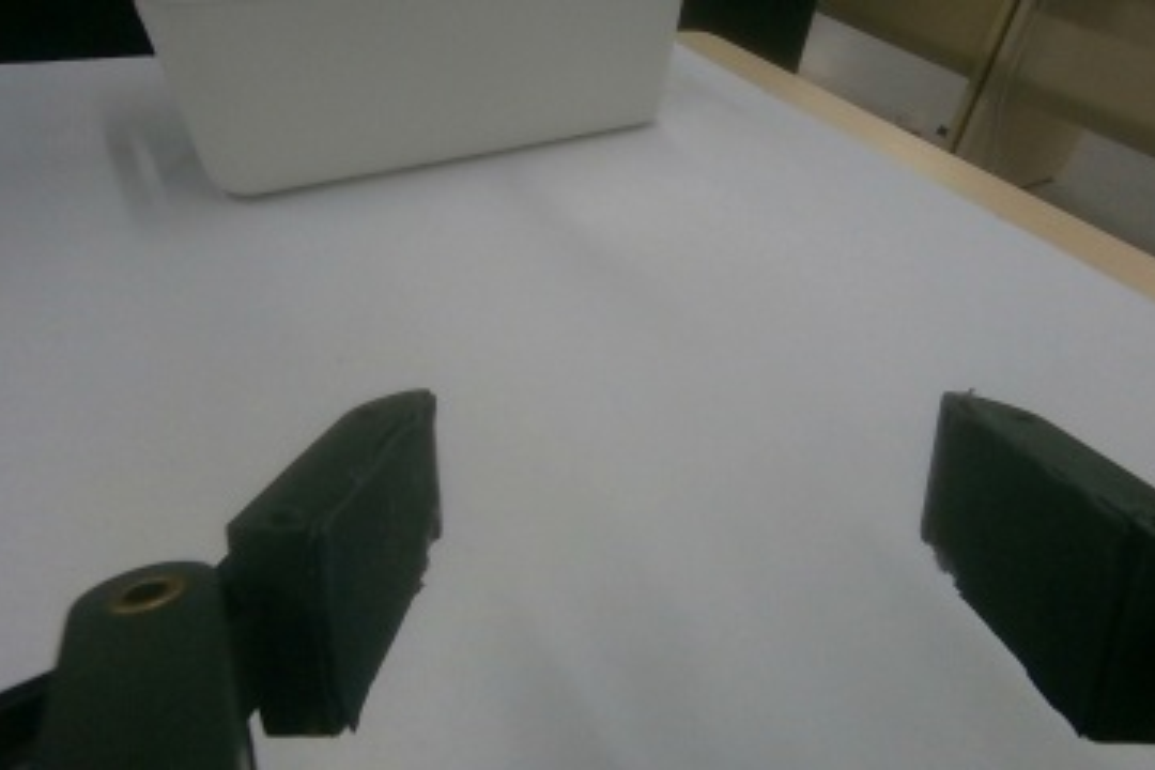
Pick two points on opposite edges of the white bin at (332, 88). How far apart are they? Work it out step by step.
Physical span ≈ 25.3 cm
Opposite edges: (178, 97), (659, 97)
Apparent span = 659 - 178 = 481 px
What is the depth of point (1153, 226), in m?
1.893
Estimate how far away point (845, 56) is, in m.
2.473
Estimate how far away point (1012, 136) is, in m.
1.739
